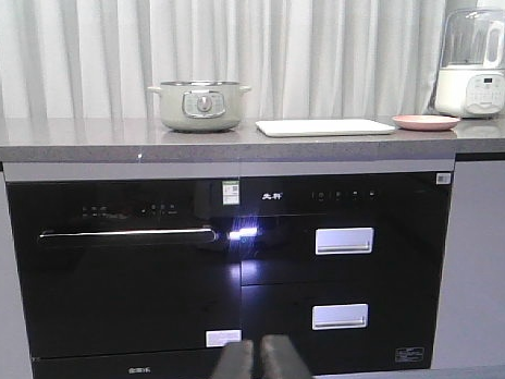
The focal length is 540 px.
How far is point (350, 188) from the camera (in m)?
1.459
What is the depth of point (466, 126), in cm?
169.0
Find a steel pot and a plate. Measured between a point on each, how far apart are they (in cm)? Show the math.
Steel pot: pixel (192, 106), depth ≈ 149.5 cm
Plate: pixel (414, 122), depth ≈ 158.0 cm
Offset across the image ≈ 63.9 cm
Depth offset = 158.0 - 149.5 = 8.5 cm
Straight-line distance = sqrt(offset across the image^2 + depth offset^2) = sqrt(63.9^2 + 8.5^2) = 64.5 cm
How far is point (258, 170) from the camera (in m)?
1.412
